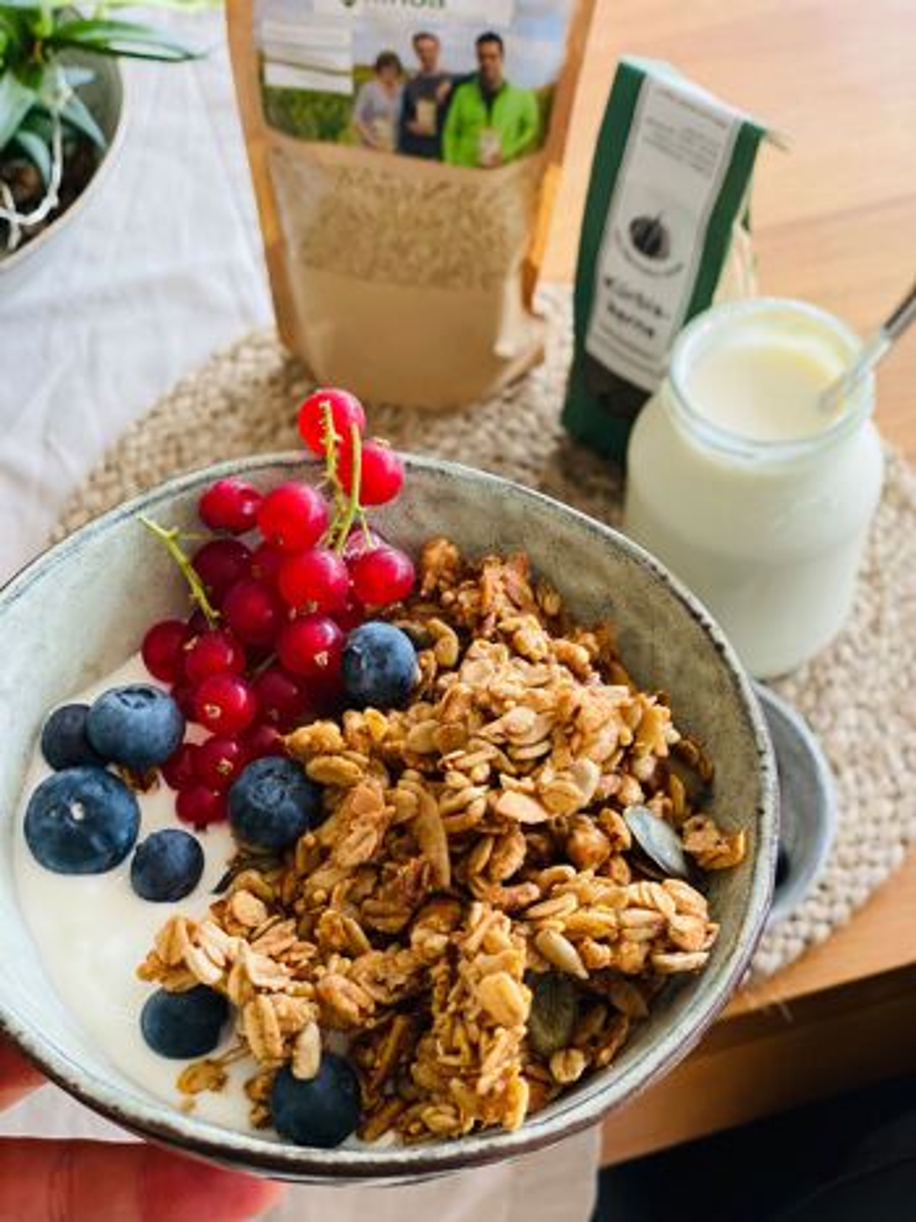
The physical width of the blueberry at <82, 822> comes out to 2 centimetres.
The estimated length of the glass jar at <760, 477> is 8 centimetres.
The red currant cluster at <273, 600> has a width of 4 centimetres.
The blueberry at <82, 822> and the glass jar at <760, 477> differ in depth, and the closer of them is the blueberry.
In camera coordinates, the pumpkin seed at <550, 1011> has a depth of 40 centimetres.
The maximum extent of the red currant cluster at <273, 600> is roughly 8 centimetres.
